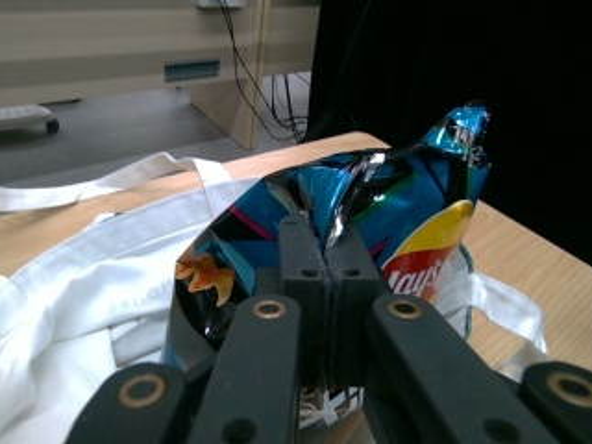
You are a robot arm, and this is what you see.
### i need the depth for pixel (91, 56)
around 1.19 m

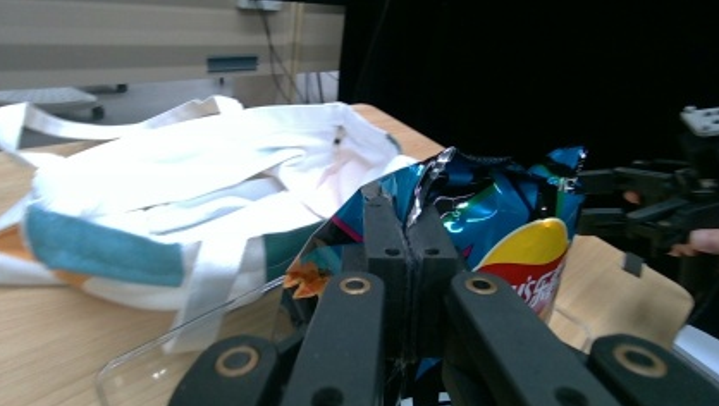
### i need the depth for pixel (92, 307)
around 0.28 m

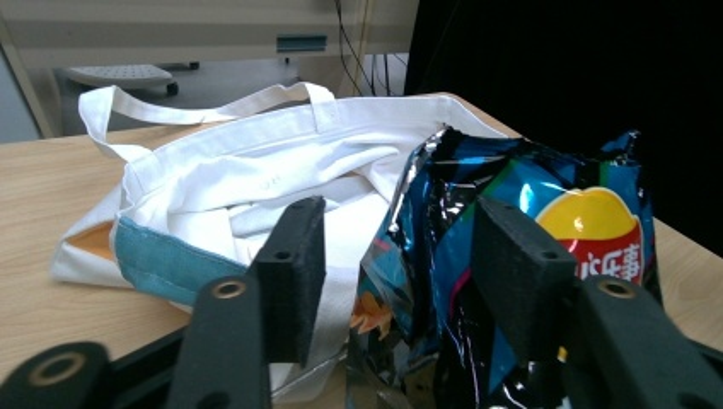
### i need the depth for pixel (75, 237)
around 0.26 m

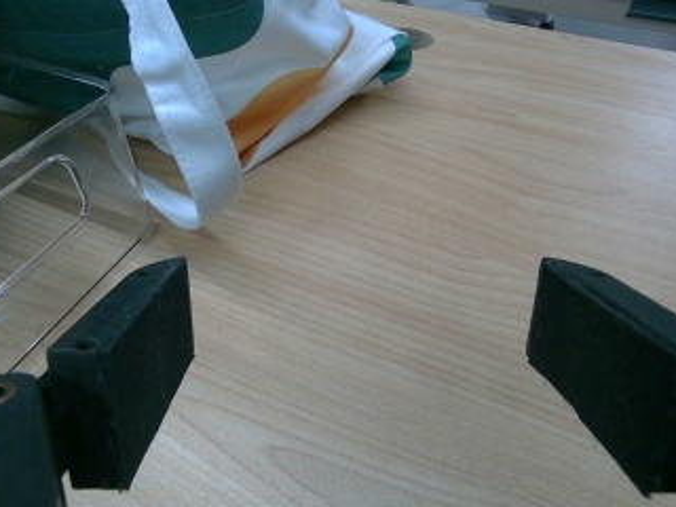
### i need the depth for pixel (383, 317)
around 0.20 m

